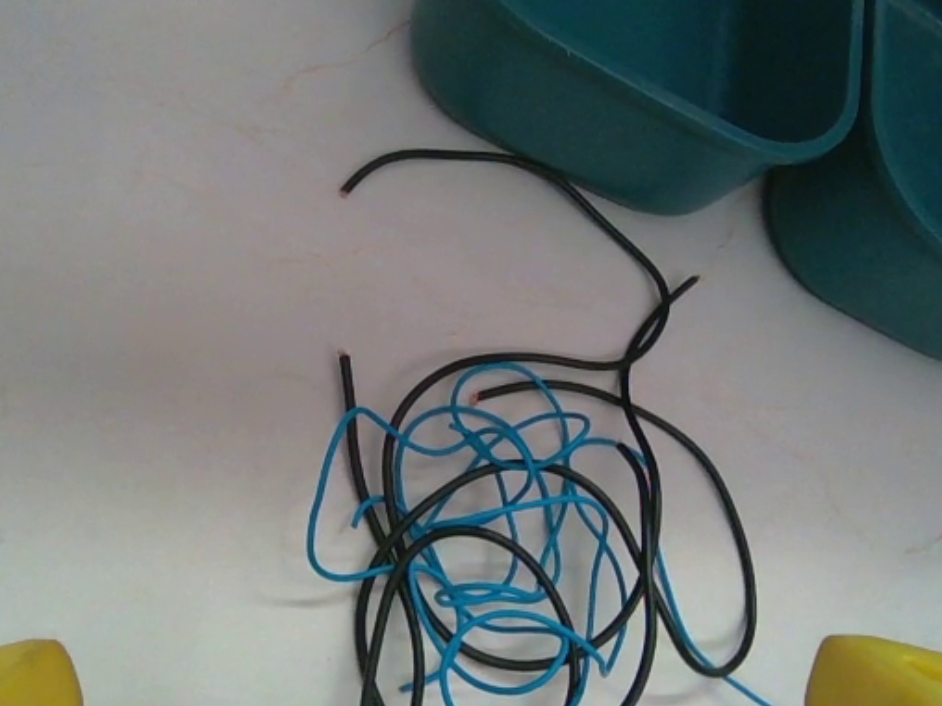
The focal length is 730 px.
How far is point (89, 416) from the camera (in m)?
0.200
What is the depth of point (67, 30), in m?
0.229
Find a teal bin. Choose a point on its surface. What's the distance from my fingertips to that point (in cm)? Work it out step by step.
Where the fingertips would meet: pixel (441, 675), depth ~ 9.4 cm
Teal bin: pixel (536, 76), depth ~ 23.0 cm
Ahead = object depth - fingertip depth = 23.0 - 9.4 = 13.6 cm
Right of the fingertips ~ 3.2 cm
Down from the fingertips ~ -13.9 cm
Total distance = sqrt(ahead**2 + right**2 + down**2) = sqrt(13.6**2 + 3.2**2 + (-13.9)**2) = 19.7 cm
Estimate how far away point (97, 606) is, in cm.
18.8
